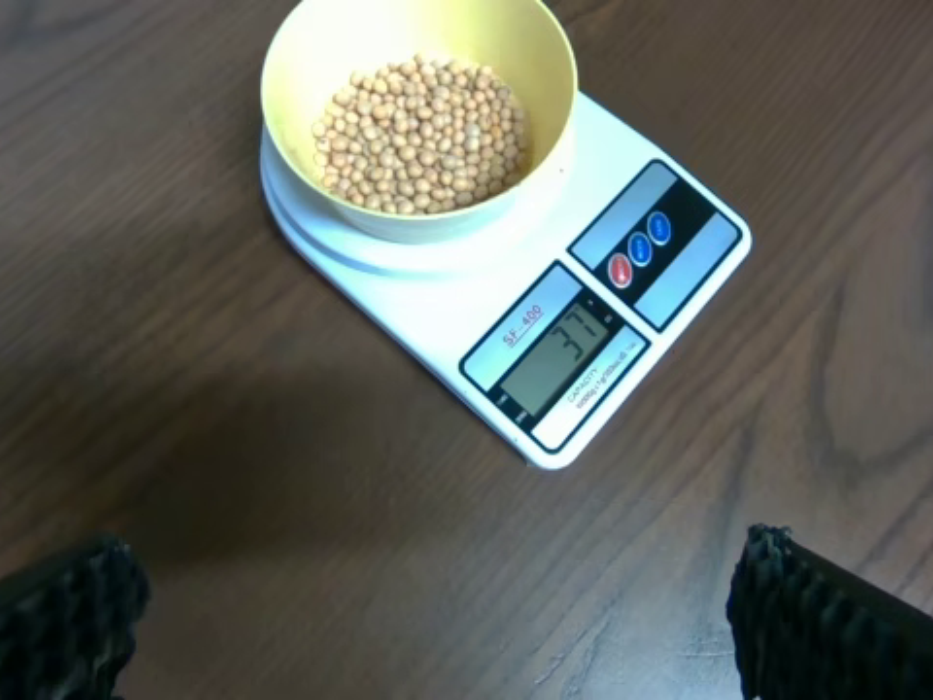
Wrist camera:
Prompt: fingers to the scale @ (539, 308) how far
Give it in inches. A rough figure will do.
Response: 7 inches

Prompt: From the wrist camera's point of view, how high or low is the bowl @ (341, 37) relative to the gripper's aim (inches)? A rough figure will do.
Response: 3 inches up

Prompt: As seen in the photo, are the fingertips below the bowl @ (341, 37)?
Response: yes

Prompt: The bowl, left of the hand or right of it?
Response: left

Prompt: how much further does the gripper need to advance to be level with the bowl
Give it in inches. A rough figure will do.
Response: 9 inches

